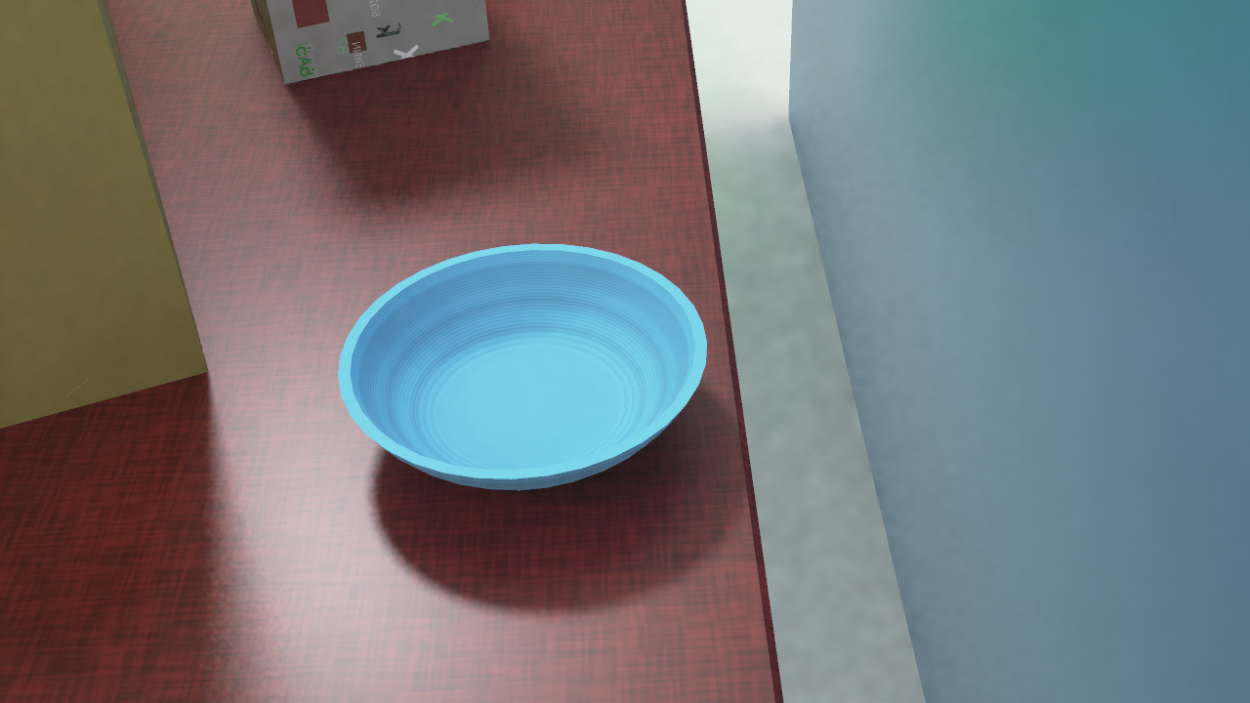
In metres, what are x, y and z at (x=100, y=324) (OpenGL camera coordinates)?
(-0.137, 0.007, -0.365)

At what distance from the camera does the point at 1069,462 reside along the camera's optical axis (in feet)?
2.352

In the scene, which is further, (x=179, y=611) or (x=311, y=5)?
(x=311, y=5)

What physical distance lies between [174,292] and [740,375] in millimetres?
1104

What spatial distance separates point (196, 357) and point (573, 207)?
12.6 cm

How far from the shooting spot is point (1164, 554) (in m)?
0.593

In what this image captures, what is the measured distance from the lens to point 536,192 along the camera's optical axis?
0.449m

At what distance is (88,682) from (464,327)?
0.132m

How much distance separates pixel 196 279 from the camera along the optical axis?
1.378 ft

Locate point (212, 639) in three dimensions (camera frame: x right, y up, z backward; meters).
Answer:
(-0.092, -0.064, -0.313)

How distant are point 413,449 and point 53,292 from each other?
10.2 cm

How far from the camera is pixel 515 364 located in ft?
1.235

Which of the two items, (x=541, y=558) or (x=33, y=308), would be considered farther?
(x=33, y=308)

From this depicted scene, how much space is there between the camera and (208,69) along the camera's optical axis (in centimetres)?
52.4

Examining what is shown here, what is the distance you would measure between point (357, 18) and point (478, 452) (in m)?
0.222

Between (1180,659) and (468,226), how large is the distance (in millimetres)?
356

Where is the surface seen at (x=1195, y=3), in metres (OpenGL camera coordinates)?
(0.217, 0.132, -0.533)

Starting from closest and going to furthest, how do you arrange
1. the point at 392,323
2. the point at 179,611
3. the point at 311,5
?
1. the point at 179,611
2. the point at 392,323
3. the point at 311,5

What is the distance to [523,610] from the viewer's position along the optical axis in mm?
316

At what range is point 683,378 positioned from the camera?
0.348 meters

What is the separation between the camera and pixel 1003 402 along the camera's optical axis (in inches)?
33.08

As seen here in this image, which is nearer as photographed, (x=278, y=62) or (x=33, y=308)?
(x=33, y=308)

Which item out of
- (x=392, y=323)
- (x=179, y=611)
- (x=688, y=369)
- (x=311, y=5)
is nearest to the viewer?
(x=179, y=611)
